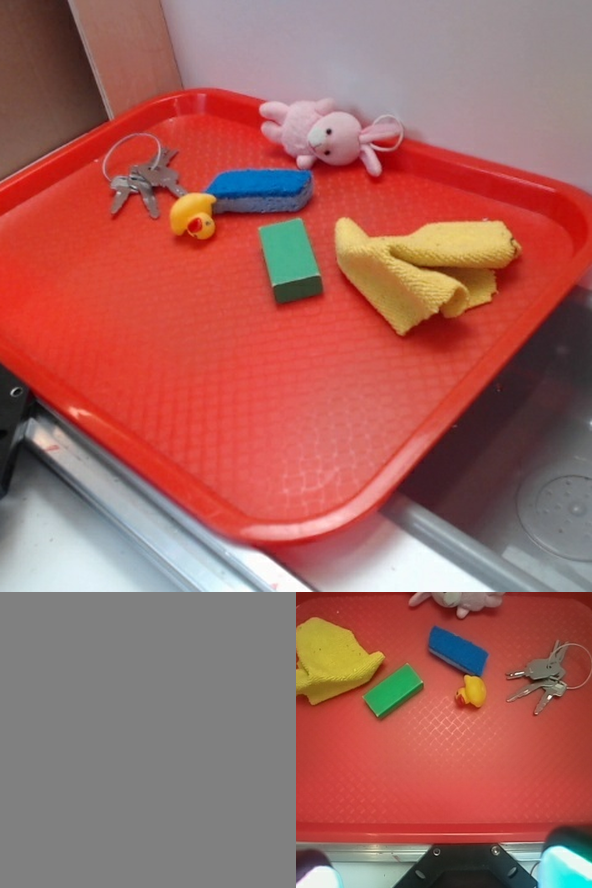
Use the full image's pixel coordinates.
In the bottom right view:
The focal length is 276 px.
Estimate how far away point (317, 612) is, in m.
0.30
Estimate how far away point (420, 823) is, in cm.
27.7
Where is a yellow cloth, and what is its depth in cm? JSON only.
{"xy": [327, 659], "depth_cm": 26.9}
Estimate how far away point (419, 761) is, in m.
0.28
